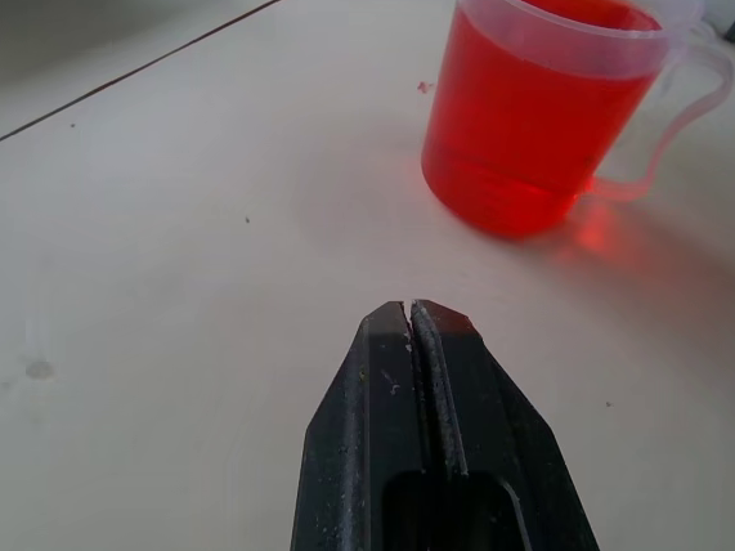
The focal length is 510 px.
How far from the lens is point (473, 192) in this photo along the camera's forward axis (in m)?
0.233

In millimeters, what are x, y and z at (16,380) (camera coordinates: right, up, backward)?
(-126, -38, -177)

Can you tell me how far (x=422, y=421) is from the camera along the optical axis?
6.7cm

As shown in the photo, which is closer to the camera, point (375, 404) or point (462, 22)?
point (375, 404)

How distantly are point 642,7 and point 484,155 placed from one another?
3.49 inches

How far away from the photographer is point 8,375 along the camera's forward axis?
0.584 feet

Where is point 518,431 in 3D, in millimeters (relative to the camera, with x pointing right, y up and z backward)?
(19, -20, -65)

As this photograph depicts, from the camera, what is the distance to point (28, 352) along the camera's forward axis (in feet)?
0.602

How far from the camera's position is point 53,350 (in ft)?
0.607

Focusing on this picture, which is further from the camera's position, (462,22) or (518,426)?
(462,22)

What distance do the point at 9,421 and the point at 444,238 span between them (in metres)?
0.187

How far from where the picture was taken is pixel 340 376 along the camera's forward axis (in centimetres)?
7.4

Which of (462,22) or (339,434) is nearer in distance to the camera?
(339,434)

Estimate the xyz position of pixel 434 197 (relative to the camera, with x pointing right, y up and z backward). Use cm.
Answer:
(3.4, 3.9, -25.7)

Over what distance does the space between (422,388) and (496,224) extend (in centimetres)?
18.2

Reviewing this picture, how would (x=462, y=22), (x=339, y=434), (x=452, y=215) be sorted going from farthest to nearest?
(x=452, y=215) > (x=462, y=22) > (x=339, y=434)

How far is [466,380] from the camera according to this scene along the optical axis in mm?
69

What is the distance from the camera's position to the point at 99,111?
0.846ft

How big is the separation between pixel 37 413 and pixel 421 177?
19.6 centimetres

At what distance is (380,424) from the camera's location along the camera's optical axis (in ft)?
0.206

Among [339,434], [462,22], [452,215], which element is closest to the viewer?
[339,434]

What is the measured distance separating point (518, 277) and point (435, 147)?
0.234 ft

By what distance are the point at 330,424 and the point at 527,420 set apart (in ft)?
0.085
